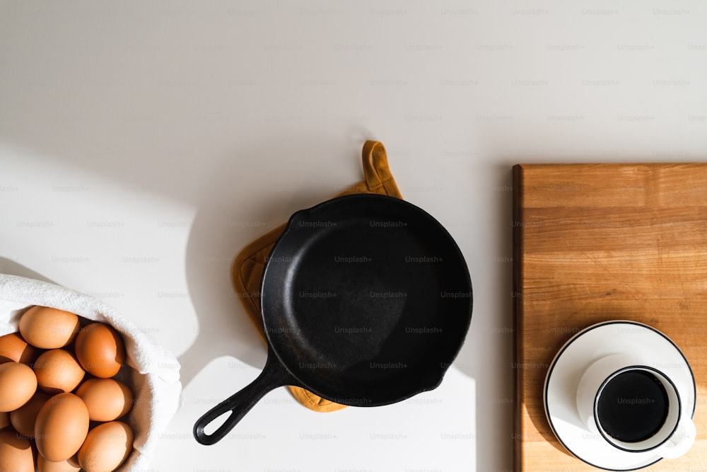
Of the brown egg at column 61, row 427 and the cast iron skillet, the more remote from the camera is the cast iron skillet.
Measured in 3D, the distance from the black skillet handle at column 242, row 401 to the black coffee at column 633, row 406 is 346 mm.
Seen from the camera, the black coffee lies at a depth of 537 mm.
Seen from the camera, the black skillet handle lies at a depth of 543 mm.
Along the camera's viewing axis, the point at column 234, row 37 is 609 mm out.
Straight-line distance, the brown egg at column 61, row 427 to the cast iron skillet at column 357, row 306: 279 mm.
